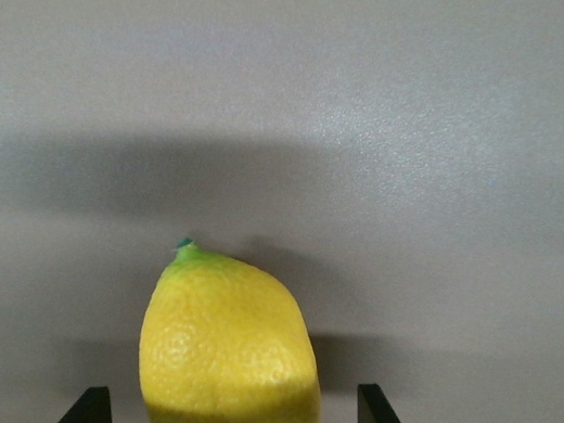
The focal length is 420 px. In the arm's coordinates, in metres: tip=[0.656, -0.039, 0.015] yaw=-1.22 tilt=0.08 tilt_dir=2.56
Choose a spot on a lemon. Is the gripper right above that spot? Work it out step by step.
Lemon: pixel (228, 367)
Going straight down, the gripper lands at: (235, 390)
Gap right in the picture ~ 0.003 m
Gap up in the picture ~ 0.028 m
Picture right, in the arm's axes = (cos(yaw), sin(yaw)) = (cos(-1.22), sin(-1.22)) = (0.344, -0.939)
Picture up, in the arm's axes = (-sin(yaw), cos(yaw)) = (0.939, 0.344)
Move = gap right * picture right + gap up * picture up = 0.003 * (0.344, -0.939) + 0.028 * (0.939, 0.344) = (0.027, 0.007) m
New position = tip + move = (0.656, -0.039) + (0.027, 0.007) = (0.683, -0.032) m
Length of the move = sqrt(0.027**2 + 0.007**2) = 0.028 m
Lined up (within 0.02 m)? 0.028 >= 0.02, so no
